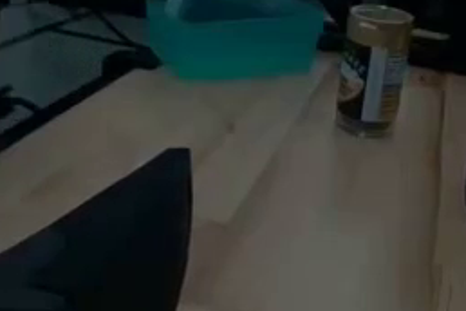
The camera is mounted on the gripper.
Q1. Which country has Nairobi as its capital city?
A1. Kenya

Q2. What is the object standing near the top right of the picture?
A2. A jar with a label

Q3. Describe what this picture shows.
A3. A dim view of a light wooden surface with a labelled jar and a teal plastic container near the top, and a dark pointed shape at the lower left.

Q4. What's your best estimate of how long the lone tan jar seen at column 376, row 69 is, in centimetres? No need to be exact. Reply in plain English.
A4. Around 12cm, longest side.

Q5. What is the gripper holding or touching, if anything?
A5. Nothing that can be seen

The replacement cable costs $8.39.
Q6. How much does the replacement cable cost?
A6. The replacement cable costs $8.39.

